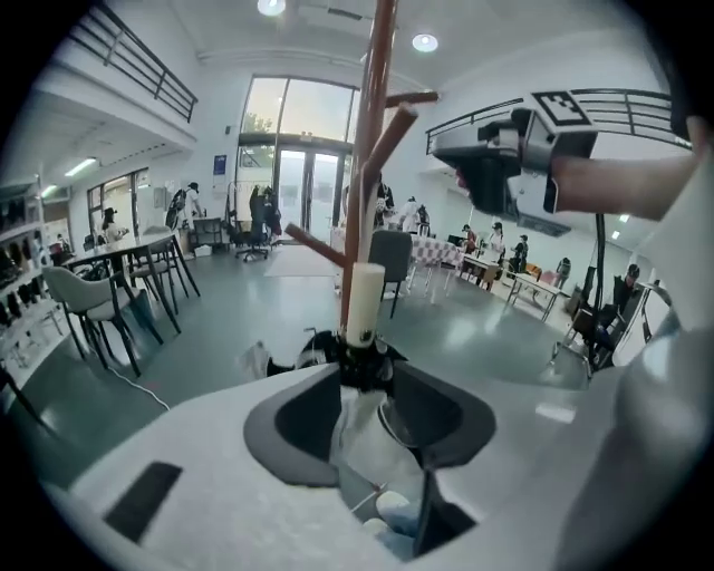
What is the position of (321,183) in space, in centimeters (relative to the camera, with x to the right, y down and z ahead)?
(-95.2, -245.7, 373.7)

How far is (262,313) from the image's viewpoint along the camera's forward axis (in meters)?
1.401

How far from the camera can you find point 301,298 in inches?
68.52

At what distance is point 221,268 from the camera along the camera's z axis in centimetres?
226.0

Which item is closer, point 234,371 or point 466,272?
point 234,371

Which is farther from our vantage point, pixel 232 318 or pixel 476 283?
pixel 476 283

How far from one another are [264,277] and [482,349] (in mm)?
2656

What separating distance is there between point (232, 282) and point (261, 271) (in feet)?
1.612

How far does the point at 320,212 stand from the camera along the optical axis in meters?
4.007

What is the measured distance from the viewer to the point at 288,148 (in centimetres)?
306.4

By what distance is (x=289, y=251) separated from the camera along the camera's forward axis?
3.447 m

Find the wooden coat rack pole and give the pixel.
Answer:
[364, 202]

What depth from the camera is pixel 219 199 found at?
2.784 meters

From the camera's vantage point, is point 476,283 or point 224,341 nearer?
point 224,341

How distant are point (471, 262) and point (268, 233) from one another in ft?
13.448

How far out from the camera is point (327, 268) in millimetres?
2678

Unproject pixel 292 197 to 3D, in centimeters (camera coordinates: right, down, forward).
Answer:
(-161.9, -204.2, 362.1)

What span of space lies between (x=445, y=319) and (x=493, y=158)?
184.0 centimetres
